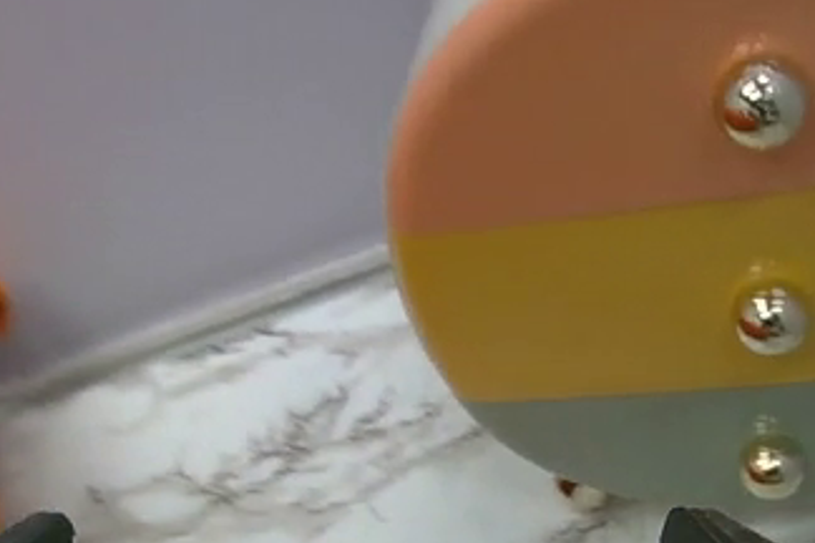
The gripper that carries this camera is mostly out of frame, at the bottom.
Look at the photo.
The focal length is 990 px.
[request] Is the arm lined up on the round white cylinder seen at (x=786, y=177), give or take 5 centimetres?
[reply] no
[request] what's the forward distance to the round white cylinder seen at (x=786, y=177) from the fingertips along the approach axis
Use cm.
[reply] roughly 13.2 centimetres
